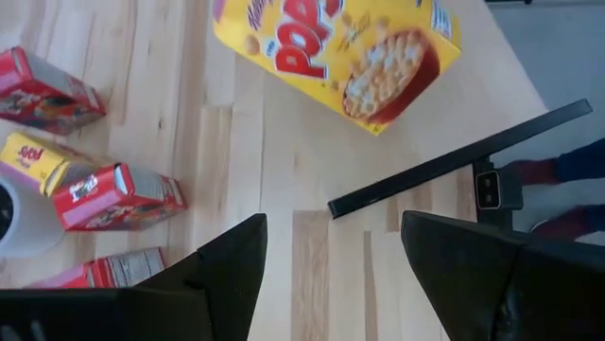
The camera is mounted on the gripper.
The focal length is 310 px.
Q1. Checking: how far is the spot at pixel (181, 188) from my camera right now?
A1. 41.1 centimetres.

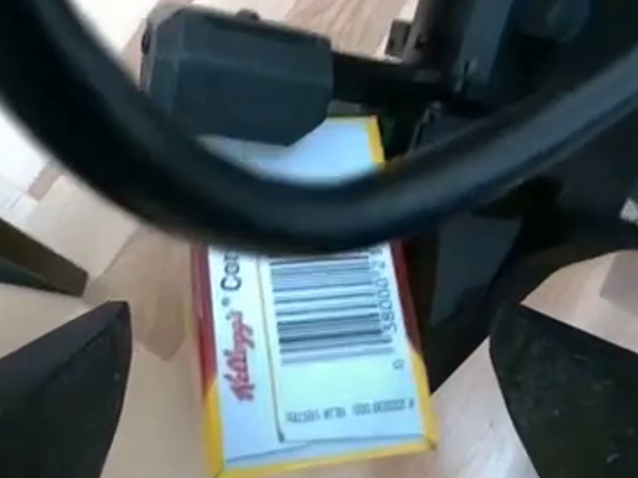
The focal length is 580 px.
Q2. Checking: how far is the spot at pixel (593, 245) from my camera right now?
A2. 14.8 centimetres.

